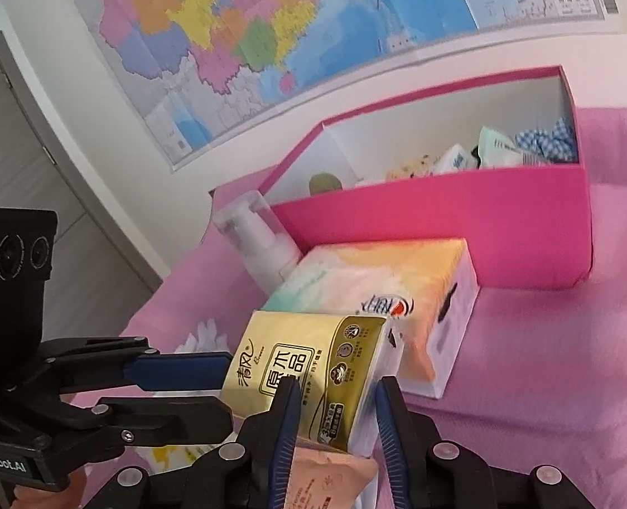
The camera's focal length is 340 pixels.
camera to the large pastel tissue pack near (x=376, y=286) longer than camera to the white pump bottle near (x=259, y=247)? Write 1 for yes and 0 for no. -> 0
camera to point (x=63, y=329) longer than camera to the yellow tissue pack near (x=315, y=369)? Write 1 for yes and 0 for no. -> 1
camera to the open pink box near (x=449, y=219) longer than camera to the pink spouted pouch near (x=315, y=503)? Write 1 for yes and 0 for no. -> 1
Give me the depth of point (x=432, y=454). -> 6.8 centimeters.
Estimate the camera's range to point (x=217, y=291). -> 43.4 centimeters.
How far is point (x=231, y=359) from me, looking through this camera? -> 15.6 centimeters.
